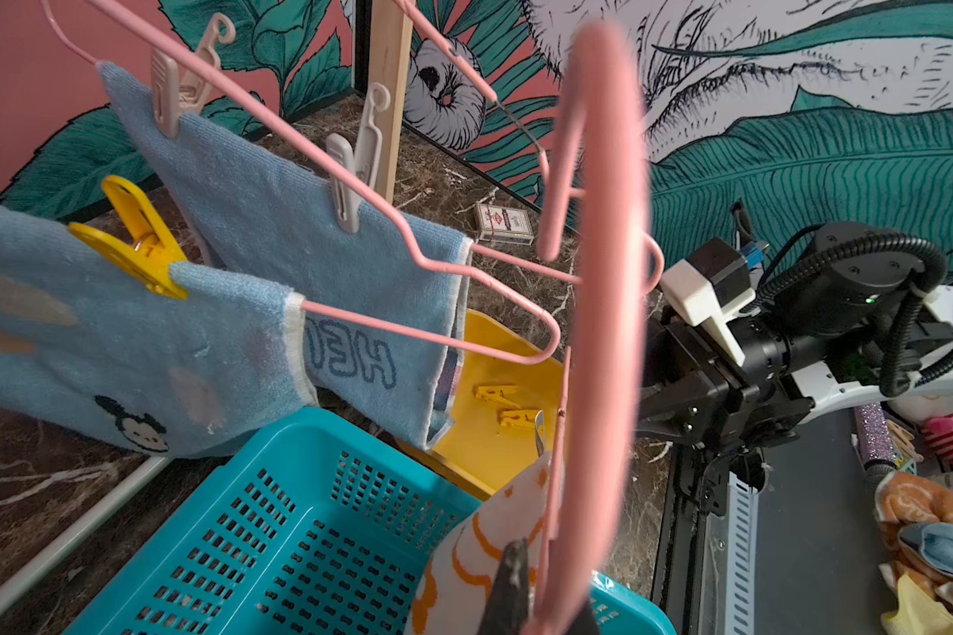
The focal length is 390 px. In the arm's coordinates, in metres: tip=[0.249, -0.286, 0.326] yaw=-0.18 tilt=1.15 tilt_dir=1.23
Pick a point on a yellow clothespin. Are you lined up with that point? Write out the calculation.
Yellow clothespin: pixel (143, 258)
Where the gripper would land if lowered vertically: (409, 627)
Offset right in the image ≈ -0.145 m
Offset up in the image ≈ 0.101 m
Image right, in the arm's axes = (cos(yaw), sin(yaw)) = (cos(-0.18), sin(-0.18)) = (0.984, -0.179)
Image up, in the arm's axes = (-sin(yaw), cos(yaw)) = (0.179, 0.984)
Move = offset right × image right + offset up × image up = -0.145 × (0.984, -0.179) + 0.101 × (0.179, 0.984) = (-0.125, 0.125) m
New position = tip + move = (0.249, -0.286) + (-0.125, 0.125) = (0.124, -0.161) m
Distance to move = √((-0.125)² + 0.125²) = 0.177 m
Lined up (within 0.02 m)? 0.177 ≥ 0.02, so no
